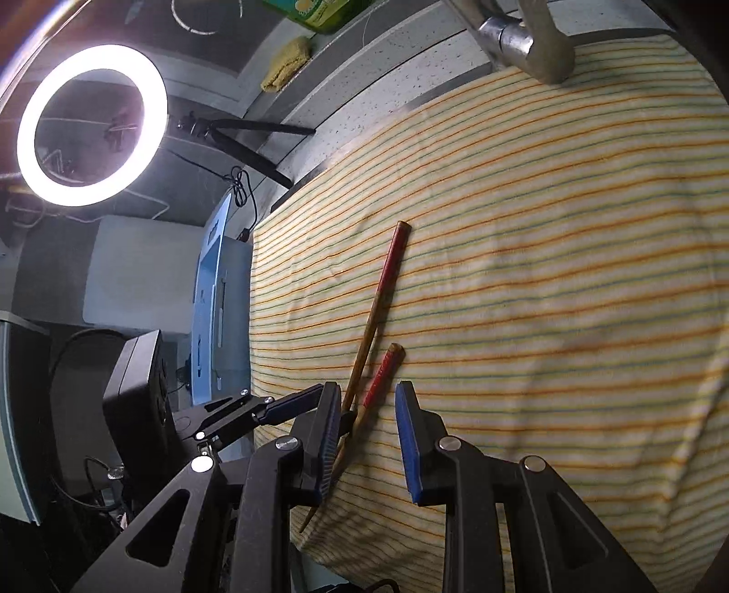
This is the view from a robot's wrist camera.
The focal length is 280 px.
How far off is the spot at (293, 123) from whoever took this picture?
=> 353 millimetres.
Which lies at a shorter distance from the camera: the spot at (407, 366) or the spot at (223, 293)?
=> The spot at (407, 366).
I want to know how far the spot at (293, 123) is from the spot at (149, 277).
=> 501 millimetres.
